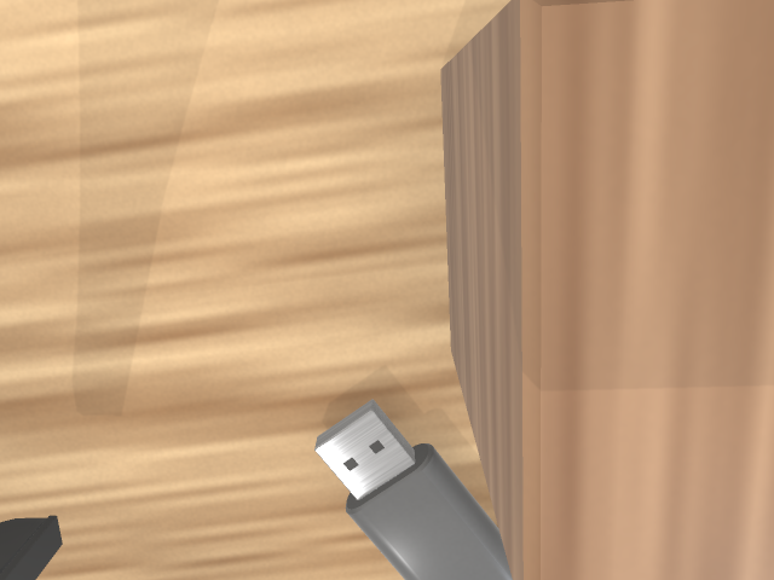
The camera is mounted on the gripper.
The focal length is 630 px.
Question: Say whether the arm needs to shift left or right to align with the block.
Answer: right

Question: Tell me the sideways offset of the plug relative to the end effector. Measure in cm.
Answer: right 0.2

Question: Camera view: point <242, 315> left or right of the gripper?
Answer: left

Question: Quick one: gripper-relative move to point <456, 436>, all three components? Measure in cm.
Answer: right 1.0 / up 0.5 / forward 1.6

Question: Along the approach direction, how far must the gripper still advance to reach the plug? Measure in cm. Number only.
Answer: 0.8

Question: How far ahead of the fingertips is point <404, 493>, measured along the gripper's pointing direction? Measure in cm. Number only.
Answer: 0.8

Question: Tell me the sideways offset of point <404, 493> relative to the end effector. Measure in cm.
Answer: right 0.1

